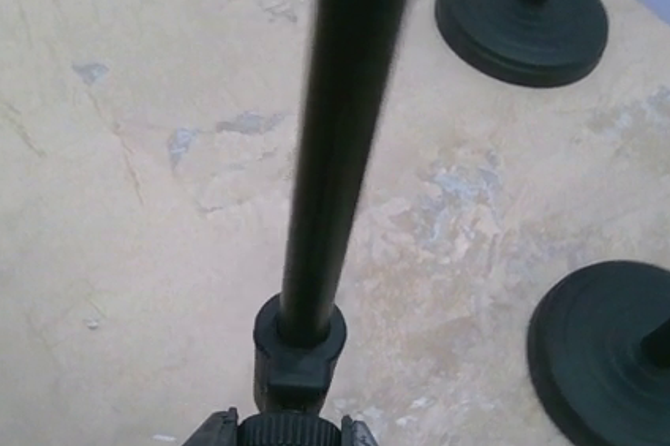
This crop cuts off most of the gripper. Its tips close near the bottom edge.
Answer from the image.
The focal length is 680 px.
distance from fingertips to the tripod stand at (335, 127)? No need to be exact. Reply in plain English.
approx 3 in
